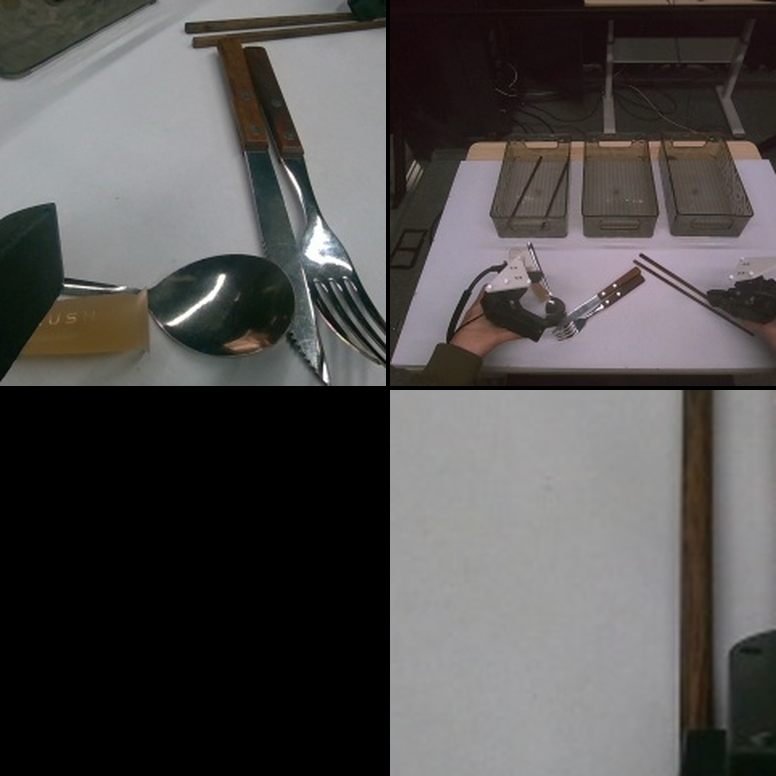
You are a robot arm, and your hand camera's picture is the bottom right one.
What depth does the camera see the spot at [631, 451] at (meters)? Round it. approx. 0.14 m
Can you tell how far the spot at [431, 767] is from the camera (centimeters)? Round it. approx. 12 cm
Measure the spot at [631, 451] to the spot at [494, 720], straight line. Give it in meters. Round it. approx. 0.05 m
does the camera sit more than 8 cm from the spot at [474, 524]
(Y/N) Y
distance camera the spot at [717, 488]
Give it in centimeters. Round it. approx. 13 cm
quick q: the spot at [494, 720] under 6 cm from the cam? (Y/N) N
